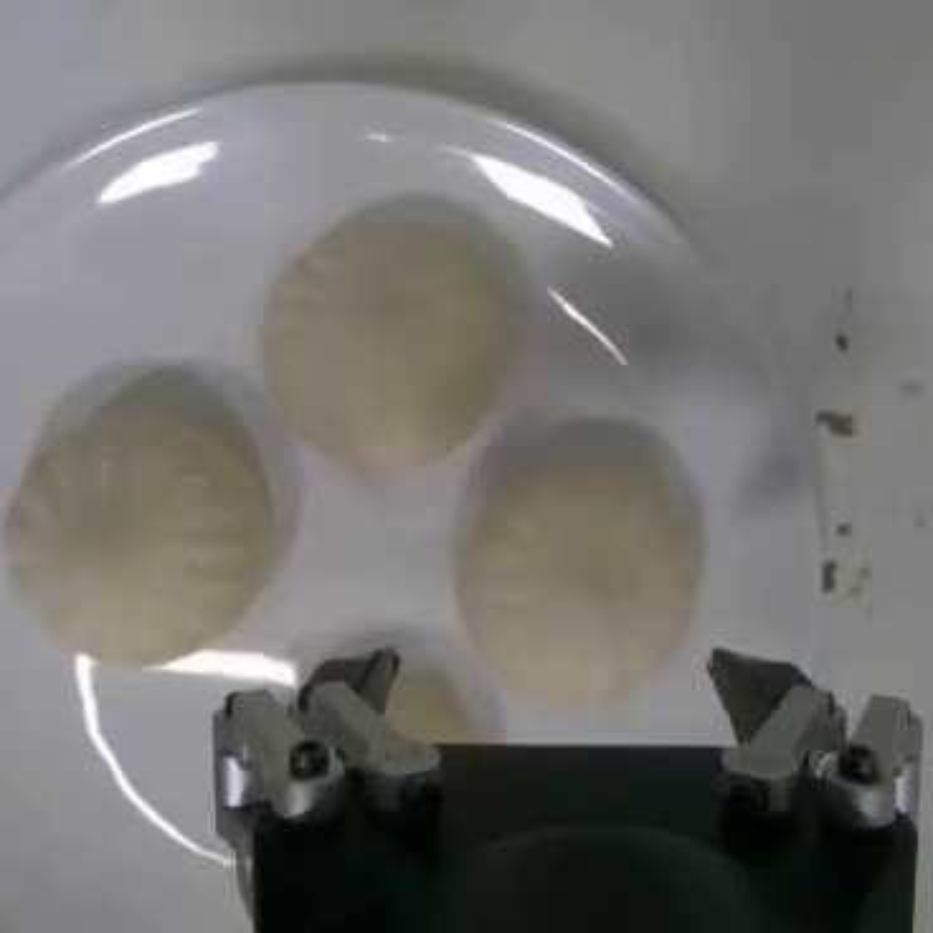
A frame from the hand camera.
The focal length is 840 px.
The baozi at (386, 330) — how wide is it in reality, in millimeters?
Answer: It's about 87 mm across.
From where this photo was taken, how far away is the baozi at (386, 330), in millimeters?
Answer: Approximately 283 mm.
